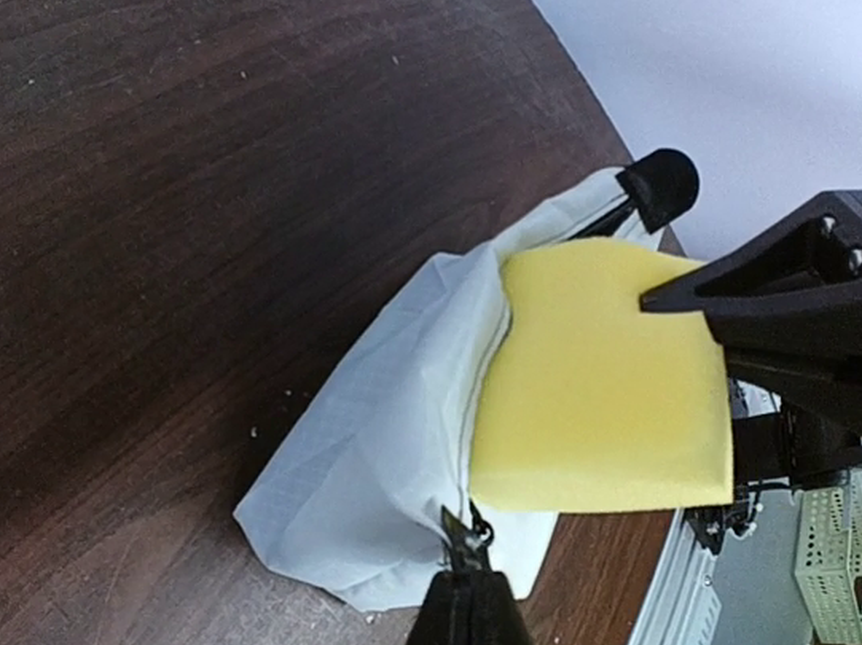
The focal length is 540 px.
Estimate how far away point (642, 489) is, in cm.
11.6
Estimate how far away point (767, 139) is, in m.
0.465
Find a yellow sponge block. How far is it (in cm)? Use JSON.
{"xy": [603, 410], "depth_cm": 12.4}
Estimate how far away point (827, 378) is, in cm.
12.1
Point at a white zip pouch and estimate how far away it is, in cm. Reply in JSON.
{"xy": [338, 516], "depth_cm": 13.1}
